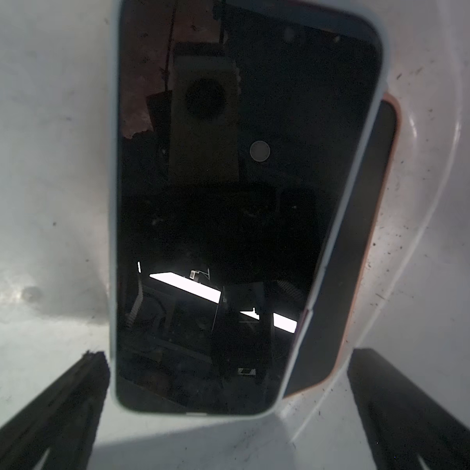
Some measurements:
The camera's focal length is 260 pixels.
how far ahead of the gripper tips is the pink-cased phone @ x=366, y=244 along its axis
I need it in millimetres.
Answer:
46 mm
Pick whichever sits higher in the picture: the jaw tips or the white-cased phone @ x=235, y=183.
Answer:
the white-cased phone @ x=235, y=183
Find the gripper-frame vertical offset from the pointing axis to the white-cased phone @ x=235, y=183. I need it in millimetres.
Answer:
61 mm up
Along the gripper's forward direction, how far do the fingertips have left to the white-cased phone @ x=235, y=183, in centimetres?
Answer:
1.7 cm
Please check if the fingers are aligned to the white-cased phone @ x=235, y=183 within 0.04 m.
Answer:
no
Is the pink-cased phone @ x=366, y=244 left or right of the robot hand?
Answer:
right
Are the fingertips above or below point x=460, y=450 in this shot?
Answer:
above
